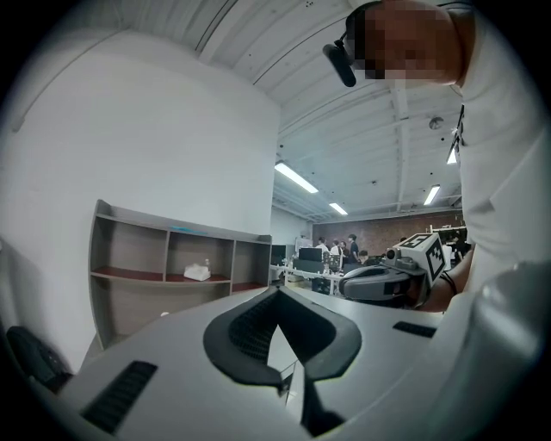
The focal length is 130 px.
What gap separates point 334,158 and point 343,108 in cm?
104.7

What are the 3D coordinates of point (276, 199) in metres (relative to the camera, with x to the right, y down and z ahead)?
(0.056, -0.698, 4.278)

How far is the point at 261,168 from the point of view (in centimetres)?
98.6

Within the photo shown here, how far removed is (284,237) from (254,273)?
3.944 metres

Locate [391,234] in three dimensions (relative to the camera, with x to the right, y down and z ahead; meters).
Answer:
(4.199, 0.522, 3.762)

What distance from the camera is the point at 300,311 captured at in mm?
75

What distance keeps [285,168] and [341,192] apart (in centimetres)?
233.0

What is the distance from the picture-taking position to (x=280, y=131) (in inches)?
66.99

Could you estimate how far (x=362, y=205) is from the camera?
13.457ft

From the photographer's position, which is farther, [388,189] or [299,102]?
[388,189]

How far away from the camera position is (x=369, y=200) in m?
3.625

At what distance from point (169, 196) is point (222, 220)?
12.47 inches

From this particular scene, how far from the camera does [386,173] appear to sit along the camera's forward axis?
2220 millimetres

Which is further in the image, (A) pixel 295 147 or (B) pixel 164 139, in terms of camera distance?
(A) pixel 295 147

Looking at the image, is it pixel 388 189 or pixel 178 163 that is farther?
pixel 388 189

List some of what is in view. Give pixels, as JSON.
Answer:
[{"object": "grey shelf", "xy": [139, 257]}]

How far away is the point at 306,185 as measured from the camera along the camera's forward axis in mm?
2401

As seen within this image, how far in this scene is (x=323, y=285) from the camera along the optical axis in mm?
2637
